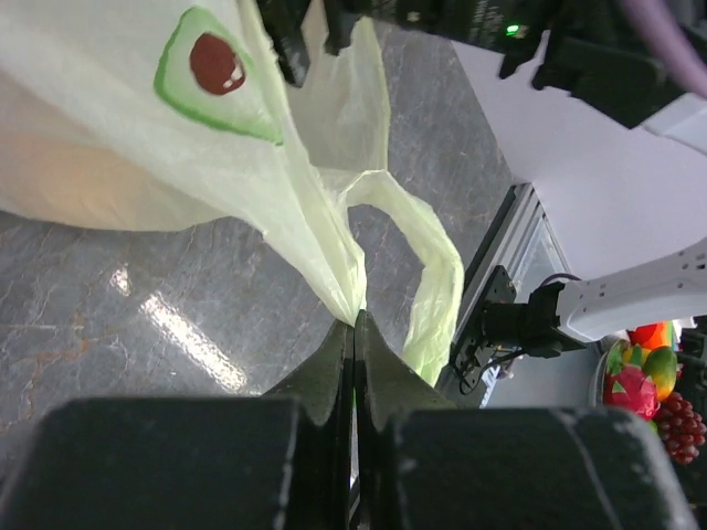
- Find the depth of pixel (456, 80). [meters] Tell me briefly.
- Measured from the camera, pixel (456, 80) is 0.652 m away.
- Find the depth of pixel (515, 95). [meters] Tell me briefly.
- Measured from the camera, pixel (515, 95) is 0.684 m away.
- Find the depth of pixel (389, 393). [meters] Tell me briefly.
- Measured from the camera, pixel (389, 393) is 0.080 m away.
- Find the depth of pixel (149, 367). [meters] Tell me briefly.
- Measured from the camera, pixel (149, 367) is 0.325 m away.
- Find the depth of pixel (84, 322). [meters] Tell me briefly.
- Measured from the camera, pixel (84, 322) is 0.297 m away.
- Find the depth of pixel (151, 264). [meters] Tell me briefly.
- Measured from the camera, pixel (151, 264) is 0.331 m away.
